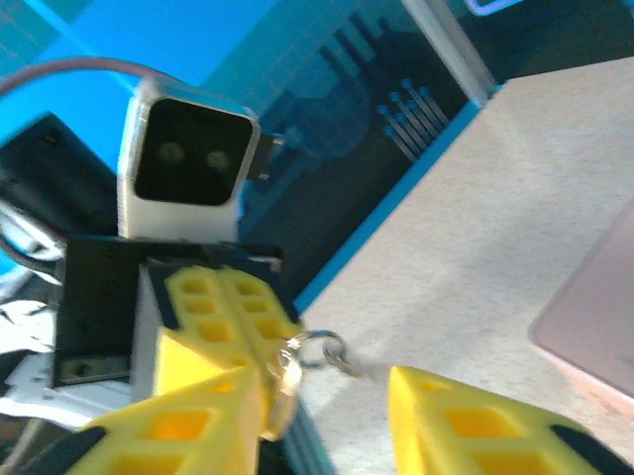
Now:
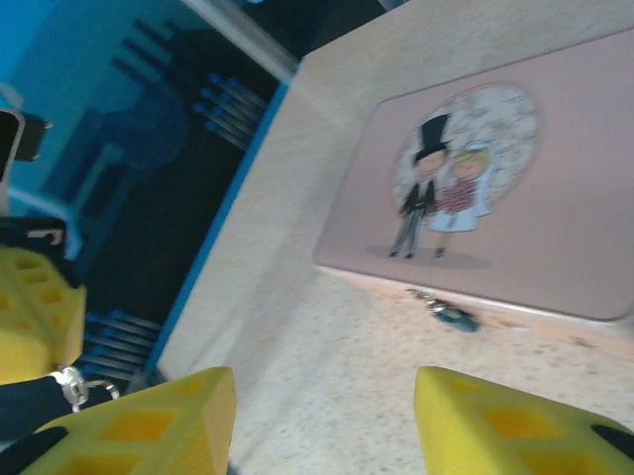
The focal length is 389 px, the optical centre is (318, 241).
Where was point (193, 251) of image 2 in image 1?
[334, 248]
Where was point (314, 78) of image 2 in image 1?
[518, 108]
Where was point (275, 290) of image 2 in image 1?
[432, 328]
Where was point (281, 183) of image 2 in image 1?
[457, 213]
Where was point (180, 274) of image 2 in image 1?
[316, 266]
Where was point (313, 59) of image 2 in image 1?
[520, 87]
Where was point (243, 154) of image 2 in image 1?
[409, 166]
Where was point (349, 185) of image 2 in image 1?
[598, 266]
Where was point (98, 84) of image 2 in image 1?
[302, 69]
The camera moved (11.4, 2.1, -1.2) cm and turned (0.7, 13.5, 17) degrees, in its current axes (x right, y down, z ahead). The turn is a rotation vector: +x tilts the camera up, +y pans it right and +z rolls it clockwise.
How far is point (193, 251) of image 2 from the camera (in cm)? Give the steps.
In image 1: (334, 248)
Lens distortion: small
Without the rotation = (334, 248) rotated by (-0.7, -13.5, -17) degrees = (245, 262)
Shift in x = 245 - 193 = 52 px
Pixels from centre = 245 - 318 = -73 px
Depth = (focal length × move right - pixels from centre × move ahead) / shift = (389 × 11.4 - (-73) × (-1.2)) / 52 = (4434.6 - 87.6) / 52 = 4347 / 52 = 83.6 cm
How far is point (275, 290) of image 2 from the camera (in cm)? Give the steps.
In image 1: (432, 328)
Lens distortion: small
Without the rotation = (432, 328) rotated by (-0.7, -13.5, -17) degrees = (359, 306)
Shift in x = 359 - 275 = 84 px
Pixels from centre = 359 - 318 = 41 px
Depth = (focal length × move right - pixels from centre × move ahead) / shift = (389 × 11.4 - 41 × (-1.2)) / 84 = (4434.6 - (-49.2)) / 84 = 4483.8 / 84 = 53.4 cm
